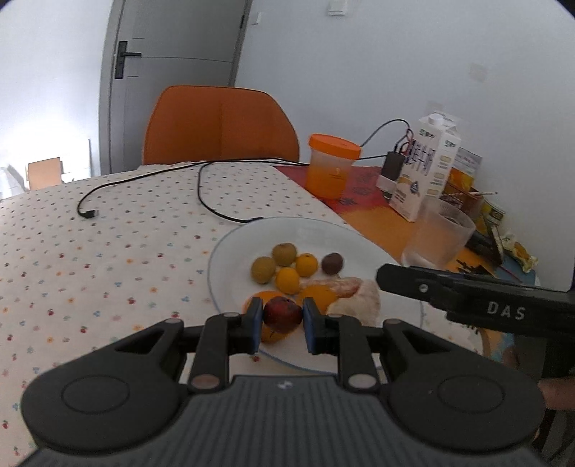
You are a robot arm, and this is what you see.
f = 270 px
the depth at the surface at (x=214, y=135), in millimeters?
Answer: around 731 mm
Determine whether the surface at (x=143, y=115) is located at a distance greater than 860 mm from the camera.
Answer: yes
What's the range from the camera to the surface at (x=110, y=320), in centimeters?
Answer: around 19.3 cm
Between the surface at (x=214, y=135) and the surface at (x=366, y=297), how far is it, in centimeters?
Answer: around 67.3 cm
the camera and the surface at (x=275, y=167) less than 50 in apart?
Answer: yes
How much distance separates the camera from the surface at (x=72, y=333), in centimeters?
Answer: around 16.7 cm
